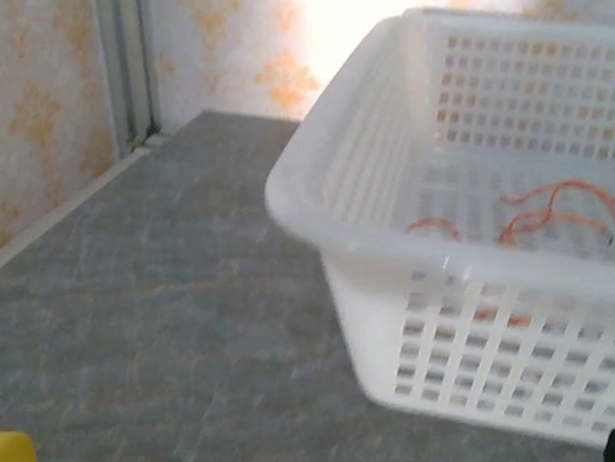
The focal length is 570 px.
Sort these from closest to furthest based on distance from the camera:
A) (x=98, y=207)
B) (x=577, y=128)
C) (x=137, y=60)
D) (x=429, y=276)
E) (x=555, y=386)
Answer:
(x=429, y=276)
(x=555, y=386)
(x=98, y=207)
(x=577, y=128)
(x=137, y=60)

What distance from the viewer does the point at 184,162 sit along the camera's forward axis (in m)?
0.450

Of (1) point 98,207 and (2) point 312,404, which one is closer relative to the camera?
(2) point 312,404

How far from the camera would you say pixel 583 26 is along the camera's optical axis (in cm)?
42.0

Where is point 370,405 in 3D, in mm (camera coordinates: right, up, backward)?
(27, -75, -242)

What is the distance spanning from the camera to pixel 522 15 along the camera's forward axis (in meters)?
0.452

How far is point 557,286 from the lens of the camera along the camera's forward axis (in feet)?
0.473

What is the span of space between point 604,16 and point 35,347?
1.476 ft

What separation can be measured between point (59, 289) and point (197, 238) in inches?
3.37

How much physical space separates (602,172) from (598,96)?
0.057 metres

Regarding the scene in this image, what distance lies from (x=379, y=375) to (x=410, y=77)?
0.937 ft

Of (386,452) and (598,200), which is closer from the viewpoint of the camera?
(386,452)

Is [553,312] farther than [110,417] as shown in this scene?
No

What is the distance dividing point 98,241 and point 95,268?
0.098 feet

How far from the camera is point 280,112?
1.781ft

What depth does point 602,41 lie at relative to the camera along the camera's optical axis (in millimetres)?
415

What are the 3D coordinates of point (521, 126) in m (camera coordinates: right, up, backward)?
(0.166, 0.082, -0.447)

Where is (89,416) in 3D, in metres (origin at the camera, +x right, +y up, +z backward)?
(-0.090, -0.076, -0.233)

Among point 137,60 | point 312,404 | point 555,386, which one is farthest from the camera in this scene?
point 137,60

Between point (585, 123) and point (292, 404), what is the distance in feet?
1.078

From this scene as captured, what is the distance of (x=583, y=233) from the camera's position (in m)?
0.359

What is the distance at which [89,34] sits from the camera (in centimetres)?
49.4

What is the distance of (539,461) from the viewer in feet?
0.720
